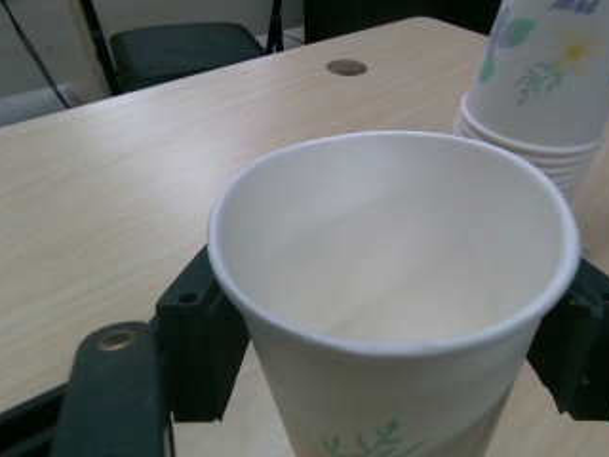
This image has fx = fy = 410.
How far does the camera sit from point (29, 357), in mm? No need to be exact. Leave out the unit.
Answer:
220
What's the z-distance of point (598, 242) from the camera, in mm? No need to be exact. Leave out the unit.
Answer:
277
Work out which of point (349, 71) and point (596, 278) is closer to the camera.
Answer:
point (596, 278)
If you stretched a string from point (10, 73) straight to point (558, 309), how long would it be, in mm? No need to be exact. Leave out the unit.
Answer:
1572
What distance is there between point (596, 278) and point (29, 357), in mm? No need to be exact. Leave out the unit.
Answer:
250
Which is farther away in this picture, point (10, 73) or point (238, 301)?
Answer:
point (10, 73)
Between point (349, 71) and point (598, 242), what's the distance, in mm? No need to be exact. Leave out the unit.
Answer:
323
